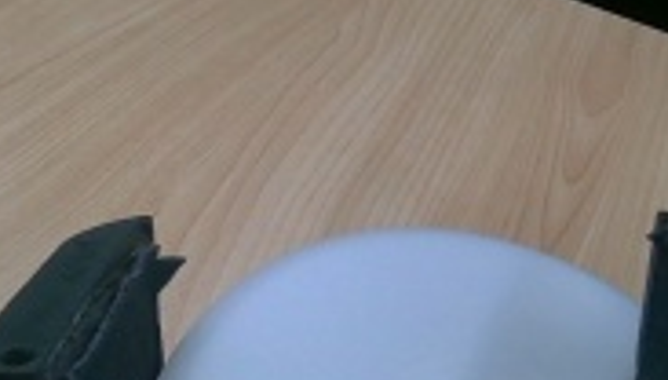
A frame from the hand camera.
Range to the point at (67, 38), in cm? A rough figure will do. 35 cm.
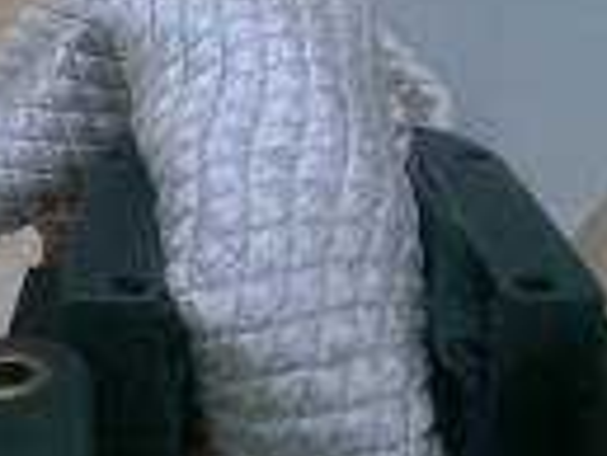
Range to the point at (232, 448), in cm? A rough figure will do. 8 cm.
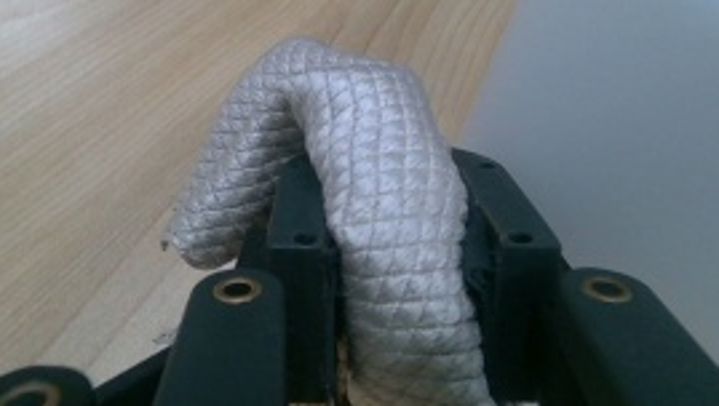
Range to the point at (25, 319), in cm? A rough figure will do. 14 cm.
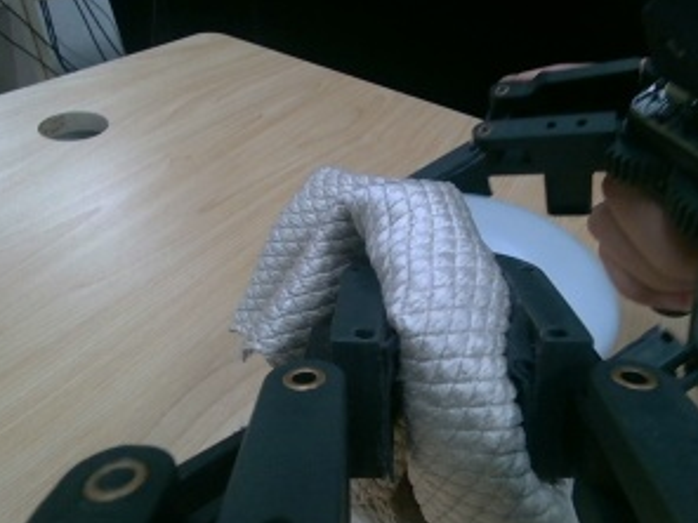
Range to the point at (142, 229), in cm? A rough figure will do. 34 cm.
